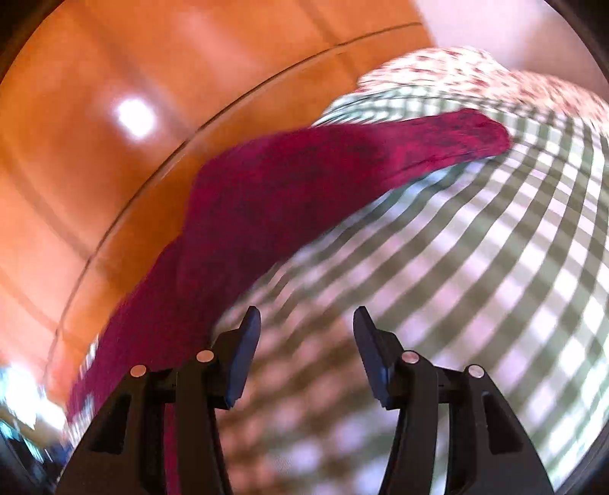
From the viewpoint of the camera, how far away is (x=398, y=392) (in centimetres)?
6.1

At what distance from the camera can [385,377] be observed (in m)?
0.068

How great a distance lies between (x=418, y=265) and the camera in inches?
5.52

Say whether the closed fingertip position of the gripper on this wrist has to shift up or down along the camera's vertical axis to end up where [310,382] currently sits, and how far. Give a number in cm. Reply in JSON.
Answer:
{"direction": "down", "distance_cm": 3.8}

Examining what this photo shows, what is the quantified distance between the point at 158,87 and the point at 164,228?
1.044ft

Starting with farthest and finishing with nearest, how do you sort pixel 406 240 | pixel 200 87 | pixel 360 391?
pixel 200 87
pixel 406 240
pixel 360 391

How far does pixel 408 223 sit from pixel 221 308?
0.182 m

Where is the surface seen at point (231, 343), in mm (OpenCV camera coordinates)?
(-28, 34, 87)

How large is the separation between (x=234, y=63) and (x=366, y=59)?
0.334m

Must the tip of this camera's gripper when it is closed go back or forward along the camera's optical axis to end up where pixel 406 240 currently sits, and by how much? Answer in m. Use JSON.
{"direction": "forward", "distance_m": 0.027}

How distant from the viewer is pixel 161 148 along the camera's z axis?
1.274 ft

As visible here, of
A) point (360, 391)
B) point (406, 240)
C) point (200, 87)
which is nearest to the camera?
point (360, 391)

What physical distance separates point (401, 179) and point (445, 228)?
2.47 inches

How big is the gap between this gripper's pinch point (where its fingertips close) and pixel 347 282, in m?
0.049

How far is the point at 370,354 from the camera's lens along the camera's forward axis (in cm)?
8.6

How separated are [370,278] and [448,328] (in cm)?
6.3

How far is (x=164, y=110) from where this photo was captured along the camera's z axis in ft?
1.137

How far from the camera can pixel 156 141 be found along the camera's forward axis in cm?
37.4

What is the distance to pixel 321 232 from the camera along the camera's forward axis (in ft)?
0.677

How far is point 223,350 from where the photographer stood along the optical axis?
82mm

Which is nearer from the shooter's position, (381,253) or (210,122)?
(381,253)

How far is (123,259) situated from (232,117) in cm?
42.3

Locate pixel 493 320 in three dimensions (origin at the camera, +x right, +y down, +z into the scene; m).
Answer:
(0.103, 0.033, 0.092)

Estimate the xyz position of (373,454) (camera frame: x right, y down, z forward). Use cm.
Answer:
(3.6, 9.7, 8.3)

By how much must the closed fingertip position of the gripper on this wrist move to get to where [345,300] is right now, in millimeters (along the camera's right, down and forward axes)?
(28, -8, 24)

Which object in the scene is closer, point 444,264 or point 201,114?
point 444,264

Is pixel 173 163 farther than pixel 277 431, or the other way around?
pixel 173 163
